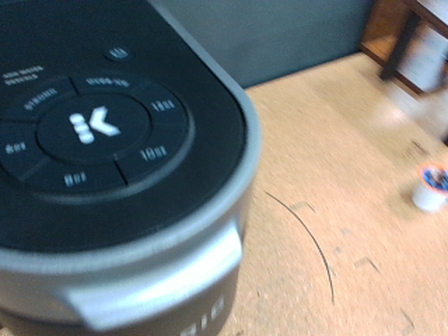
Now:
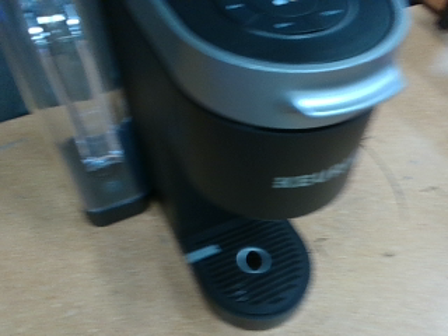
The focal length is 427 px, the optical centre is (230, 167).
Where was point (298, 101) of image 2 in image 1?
[79, 302]
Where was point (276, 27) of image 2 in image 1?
[66, 182]
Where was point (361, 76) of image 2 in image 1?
[173, 261]
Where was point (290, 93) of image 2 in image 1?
[66, 291]
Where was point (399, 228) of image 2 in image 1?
[329, 315]
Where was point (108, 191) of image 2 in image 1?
out of view
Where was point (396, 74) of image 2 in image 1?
[233, 245]
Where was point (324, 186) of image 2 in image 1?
out of view
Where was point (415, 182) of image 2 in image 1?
[348, 256]
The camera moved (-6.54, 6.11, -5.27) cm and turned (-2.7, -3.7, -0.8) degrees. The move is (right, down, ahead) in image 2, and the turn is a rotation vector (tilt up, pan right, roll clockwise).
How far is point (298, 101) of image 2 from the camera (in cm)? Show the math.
In image 1: (79, 302)
Lens distortion: small
With the camera's turn undone = (79, 302) rotated by (2.7, 3.7, 0.8) degrees = (109, 276)
Disparity in x = 109 - 298 = -189 px
Pixels from centre = 109 - 230 = -121 px
Depth = (focal length × move right - pixels from centre × move ahead) / disparity = (427 × (-6.54) - (-121) × (-5.27)) / (-189) = (-2792.58 - 637.67) / (-189) = -3430.25 / (-189) = 18.1 cm
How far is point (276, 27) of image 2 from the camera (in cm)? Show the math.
In image 1: (66, 182)
Lens distortion: small
With the camera's turn undone = (66, 182) rotated by (2.7, 3.7, 0.8) degrees = (97, 160)
Disparity in x = 97 - 276 = -179 px
Pixels from centre = 97 - 230 = -133 px
Depth = (focal length × move right - pixels from centre × move ahead) / disparity = (427 × (-6.54) - (-133) × (-5.27)) / (-179) = (-2792.58 - 700.91) / (-179) = -3493.49 / (-179) = 19.5 cm
